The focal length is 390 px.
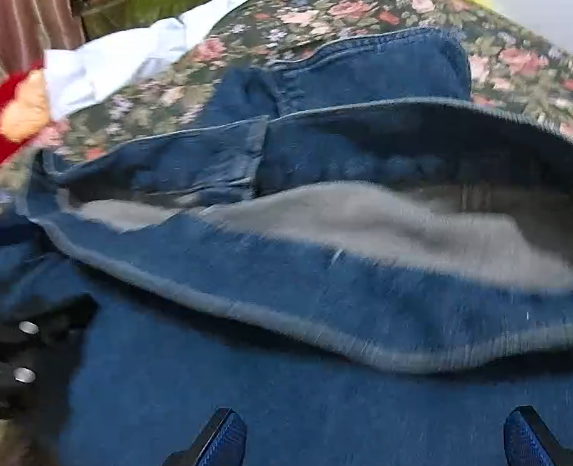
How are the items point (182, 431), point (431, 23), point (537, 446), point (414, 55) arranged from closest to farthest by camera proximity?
1. point (537, 446)
2. point (182, 431)
3. point (414, 55)
4. point (431, 23)

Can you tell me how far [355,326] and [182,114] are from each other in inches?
12.08

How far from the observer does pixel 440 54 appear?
18.9cm

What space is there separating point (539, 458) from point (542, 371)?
0.137 ft

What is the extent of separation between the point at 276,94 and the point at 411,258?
0.527 ft

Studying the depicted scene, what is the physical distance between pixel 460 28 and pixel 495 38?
0.052m

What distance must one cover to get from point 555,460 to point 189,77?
1.649 ft

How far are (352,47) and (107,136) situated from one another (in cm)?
27.5

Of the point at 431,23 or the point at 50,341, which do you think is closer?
the point at 50,341

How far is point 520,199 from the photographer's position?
0.137m

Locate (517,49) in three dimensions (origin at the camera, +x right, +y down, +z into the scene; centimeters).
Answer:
(29.5, -27.4, 42.2)

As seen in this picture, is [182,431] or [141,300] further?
[141,300]

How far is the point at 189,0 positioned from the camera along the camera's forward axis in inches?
53.81

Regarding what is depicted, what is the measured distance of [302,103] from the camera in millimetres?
234

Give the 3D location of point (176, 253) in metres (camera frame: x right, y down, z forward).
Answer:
(-0.047, 0.007, 0.159)

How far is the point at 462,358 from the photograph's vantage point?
0.105 meters

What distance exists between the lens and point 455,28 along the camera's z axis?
1.497ft

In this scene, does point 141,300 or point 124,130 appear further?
point 124,130

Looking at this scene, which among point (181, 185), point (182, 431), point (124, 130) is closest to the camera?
point (182, 431)

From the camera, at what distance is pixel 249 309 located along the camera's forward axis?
132mm

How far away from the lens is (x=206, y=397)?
0.127 metres

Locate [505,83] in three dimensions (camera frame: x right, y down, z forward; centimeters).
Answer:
(25.3, -19.9, 39.6)

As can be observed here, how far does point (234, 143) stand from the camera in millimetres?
219
